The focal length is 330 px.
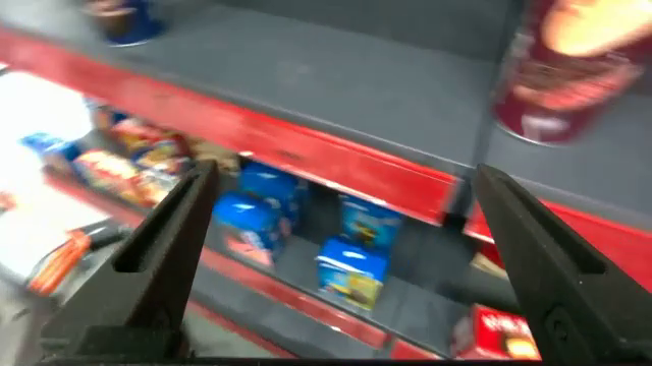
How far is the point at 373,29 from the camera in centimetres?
33.5

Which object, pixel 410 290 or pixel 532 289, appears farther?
pixel 410 290

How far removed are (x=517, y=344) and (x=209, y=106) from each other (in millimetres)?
461

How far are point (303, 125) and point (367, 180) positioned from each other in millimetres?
67

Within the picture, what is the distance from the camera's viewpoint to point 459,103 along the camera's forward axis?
0.862 feet

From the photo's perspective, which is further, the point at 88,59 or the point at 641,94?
the point at 88,59

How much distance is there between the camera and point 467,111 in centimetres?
25.6

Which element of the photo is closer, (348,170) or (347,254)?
(348,170)

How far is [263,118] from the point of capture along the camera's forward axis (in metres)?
0.27

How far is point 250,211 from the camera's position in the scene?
1.779 ft

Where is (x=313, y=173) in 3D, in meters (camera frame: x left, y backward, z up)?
(0.009, -0.271, 0.007)

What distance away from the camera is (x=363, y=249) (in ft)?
1.60

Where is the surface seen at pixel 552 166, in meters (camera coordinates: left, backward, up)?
(-0.150, -0.217, 0.011)

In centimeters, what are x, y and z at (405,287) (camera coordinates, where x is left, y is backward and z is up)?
(-14.3, -58.4, -18.4)

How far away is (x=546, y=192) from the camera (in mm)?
208

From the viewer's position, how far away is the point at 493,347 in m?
0.42

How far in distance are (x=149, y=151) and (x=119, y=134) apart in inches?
8.80

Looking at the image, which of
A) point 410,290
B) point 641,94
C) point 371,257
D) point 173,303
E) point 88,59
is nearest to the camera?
point 173,303

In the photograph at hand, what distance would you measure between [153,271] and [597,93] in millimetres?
242

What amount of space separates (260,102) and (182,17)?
180mm

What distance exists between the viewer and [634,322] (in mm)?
65

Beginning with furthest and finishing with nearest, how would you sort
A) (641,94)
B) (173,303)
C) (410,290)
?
(410,290) → (641,94) → (173,303)

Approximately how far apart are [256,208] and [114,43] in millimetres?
300
